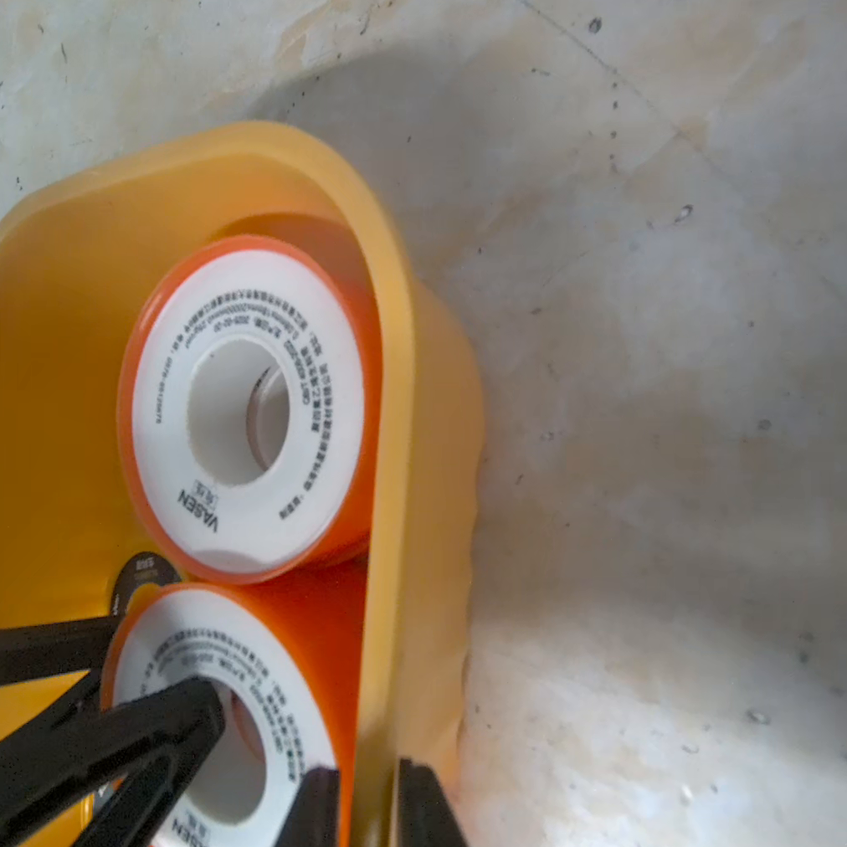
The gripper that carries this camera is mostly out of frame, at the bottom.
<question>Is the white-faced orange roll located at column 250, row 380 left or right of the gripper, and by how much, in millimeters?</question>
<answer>Maybe 24 millimetres to the left.</answer>
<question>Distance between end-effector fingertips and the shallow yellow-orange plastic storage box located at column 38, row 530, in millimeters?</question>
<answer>143 millimetres, roughly.</answer>
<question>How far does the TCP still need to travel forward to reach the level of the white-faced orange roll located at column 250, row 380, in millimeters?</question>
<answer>That'd be 69 millimetres.</answer>
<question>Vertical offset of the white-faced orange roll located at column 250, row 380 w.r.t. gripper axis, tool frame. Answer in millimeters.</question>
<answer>That's 47 millimetres up, gripper frame.</answer>
